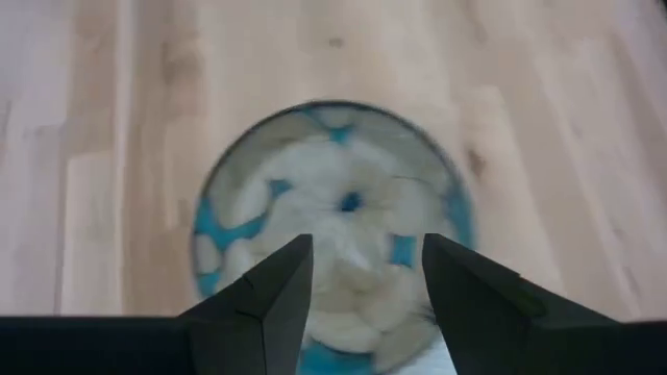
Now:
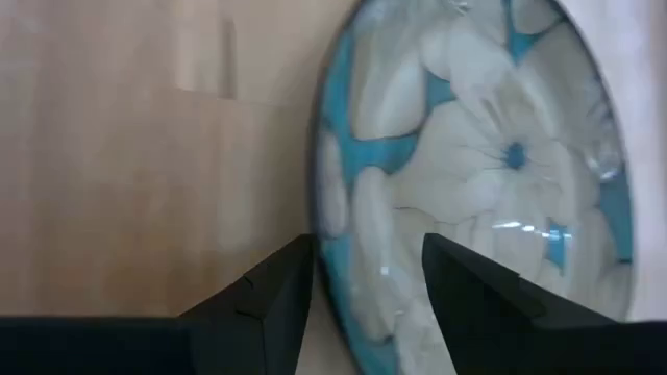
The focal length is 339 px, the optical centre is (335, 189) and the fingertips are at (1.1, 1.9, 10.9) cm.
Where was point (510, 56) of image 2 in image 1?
[336, 144]
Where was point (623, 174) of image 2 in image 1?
[456, 185]
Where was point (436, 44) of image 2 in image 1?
[272, 164]
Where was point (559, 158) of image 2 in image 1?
[400, 189]
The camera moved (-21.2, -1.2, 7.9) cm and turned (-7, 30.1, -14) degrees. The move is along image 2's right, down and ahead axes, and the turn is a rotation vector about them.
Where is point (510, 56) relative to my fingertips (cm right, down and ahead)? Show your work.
Same point in image 1: (336, 144)
Lens distortion: small
With the camera's turn undone = (336, 144) rotated by (7, -30.1, 14) degrees = (159, 68)
Parallax in x = 159 - 510 = -351 px
Pixels from centre = 159 - 335 = -176 px
Depth = (focal length * move right - pixels from centre * move ahead) / parallax = (339 * (-21.2) - (-176) * 7.9) / (-351) = (-7186.8 - (-1390.4)) / (-351) = -5796.4 / (-351) = 16.5 cm
Right of the camera = (x - centre x) * depth / focal length = (510 - 335) * 16.5 / 339 = 8.5 cm
Down from the camera = (y - centre y) * depth / focal length = (56 - 189) * 16.5 / 339 = -6.5 cm
Offset = (right, down, depth) - fingertips = (8.5, -6.5, 16.5) - (1.1, 1.9, 10.9) = (7.4, -8.4, 5.6) cm
Between the fingers? no
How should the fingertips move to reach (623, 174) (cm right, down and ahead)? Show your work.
Same point in image 1: (456, 185)
Lens distortion: small
With the camera's turn undone = (456, 185) rotated by (7, -30.1, 14) degrees = (277, 151)
Parallax in x = 277 - 623 = -346 px
Pixels from centre = 277 - 335 = -58 px
Depth = (focal length * move right - pixels from centre * move ahead) / parallax = (339 * (-21.2) - (-58) * 7.9) / (-346) = (-7186.8 - (-458.2)) / (-346) = -6728.6 / (-346) = 19.4 cm
Right of the camera ~ 16.7 cm
Down from the camera ~ -0.9 cm
Offset = (right, down, depth) - fingertips = (16.7, -0.9, 19.4) - (1.1, 1.9, 10.9) = (15.6, -2.8, 8.5) cm
Between the fingers? no
